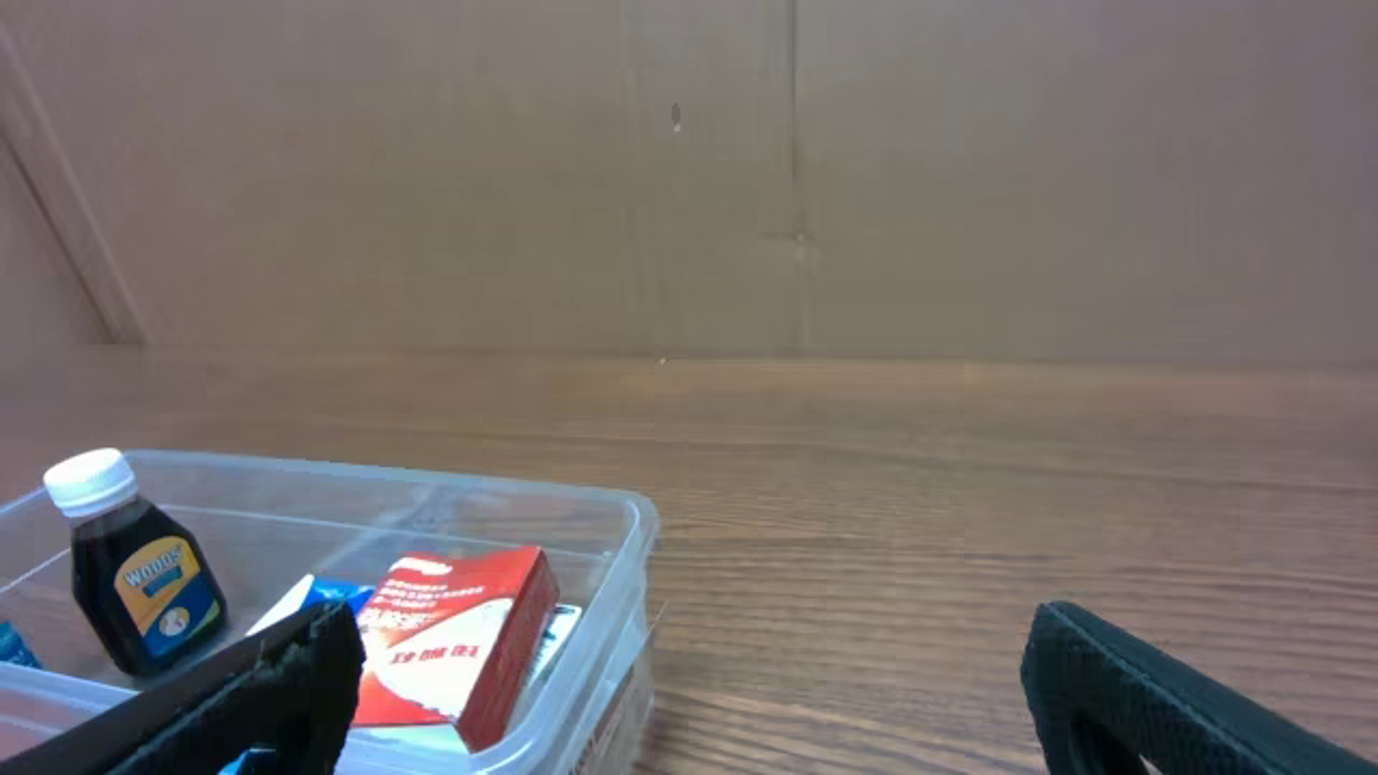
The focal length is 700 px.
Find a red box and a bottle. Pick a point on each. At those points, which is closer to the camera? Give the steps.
Red box: pixel (457, 612), depth: about 27.1 cm
Bottle: pixel (145, 590), depth: about 34.3 cm
Compare the depths: 27.1 < 34.3
Closer to the camera: red box
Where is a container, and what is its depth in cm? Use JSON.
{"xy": [289, 517], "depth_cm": 36.1}
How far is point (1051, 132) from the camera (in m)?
0.52
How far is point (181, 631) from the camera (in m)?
0.36
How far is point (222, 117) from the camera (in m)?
0.69
